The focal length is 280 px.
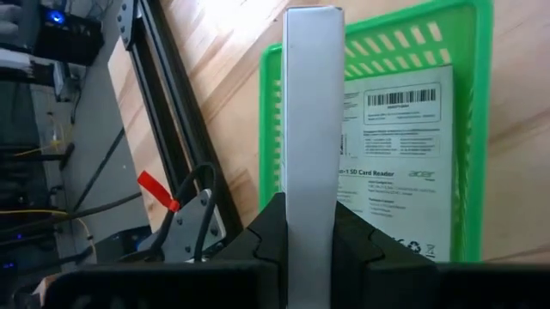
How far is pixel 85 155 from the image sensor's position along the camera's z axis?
3071mm

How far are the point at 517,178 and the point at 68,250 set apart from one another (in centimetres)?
430.8

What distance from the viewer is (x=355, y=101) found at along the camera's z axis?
0.17 meters

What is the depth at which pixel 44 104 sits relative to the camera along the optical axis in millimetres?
3666

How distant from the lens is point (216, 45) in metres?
0.28

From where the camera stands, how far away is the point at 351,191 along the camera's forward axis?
6.82 inches

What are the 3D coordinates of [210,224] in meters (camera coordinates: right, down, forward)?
(-0.063, 0.064, 0.262)

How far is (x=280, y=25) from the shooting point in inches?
8.94

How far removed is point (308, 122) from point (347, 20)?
0.15 m

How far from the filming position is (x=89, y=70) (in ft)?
9.41

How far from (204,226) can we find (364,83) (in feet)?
0.58

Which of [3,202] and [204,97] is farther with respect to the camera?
[3,202]

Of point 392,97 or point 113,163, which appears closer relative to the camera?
point 392,97

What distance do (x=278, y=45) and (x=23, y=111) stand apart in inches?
188.14

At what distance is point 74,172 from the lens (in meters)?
3.38

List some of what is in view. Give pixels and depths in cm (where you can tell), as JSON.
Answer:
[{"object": "thin white box", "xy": [314, 129], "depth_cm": 7.1}, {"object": "green basket", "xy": [468, 136]}]

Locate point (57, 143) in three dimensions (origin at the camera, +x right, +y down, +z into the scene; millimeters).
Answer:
(-2829, -172, 3536)

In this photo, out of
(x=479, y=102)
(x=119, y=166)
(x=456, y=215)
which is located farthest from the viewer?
(x=119, y=166)
